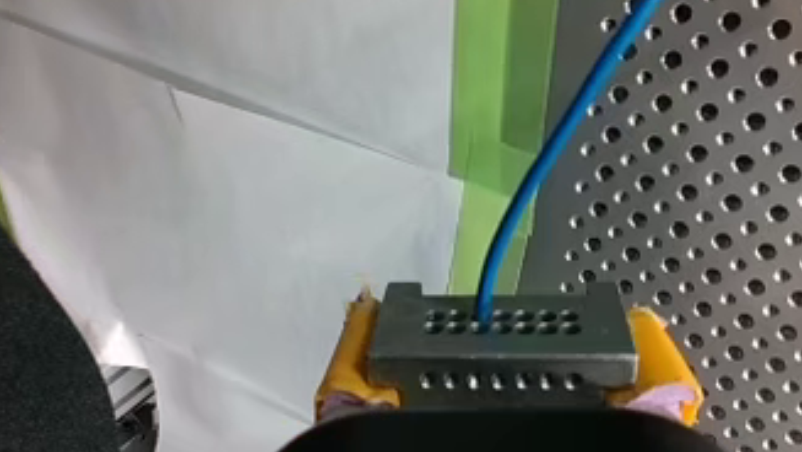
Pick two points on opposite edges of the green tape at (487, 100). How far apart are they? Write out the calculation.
Actual span ≈ 4.7 cm
Endpoints: (454, 99), (545, 103)
Span in the image = √((545 − 454)² + (103 − 99)²) = 91 px
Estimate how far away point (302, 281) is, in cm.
48.6
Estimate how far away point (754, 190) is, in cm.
33.6
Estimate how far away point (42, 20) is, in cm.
46.9
